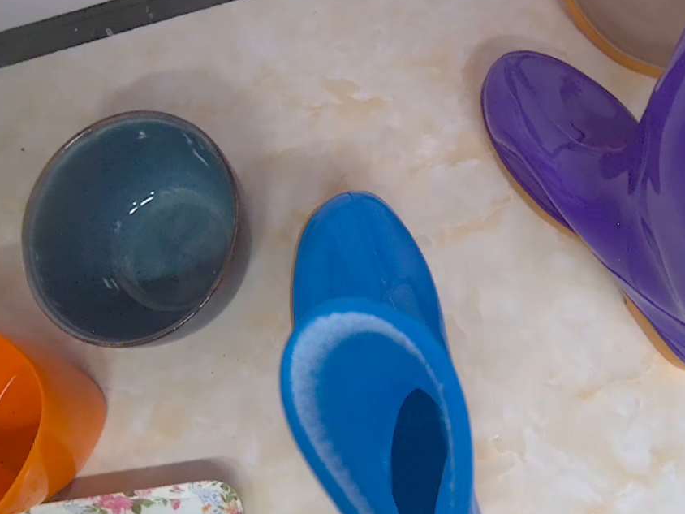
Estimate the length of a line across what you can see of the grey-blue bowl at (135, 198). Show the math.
True span ≈ 14.1 cm
Edges: (46, 313), (214, 144)
Span in pixels = √((214 − 46)² + (313 − 144)²) = 238 px
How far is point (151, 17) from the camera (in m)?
0.436
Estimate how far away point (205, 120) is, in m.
0.413
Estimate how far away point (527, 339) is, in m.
0.372
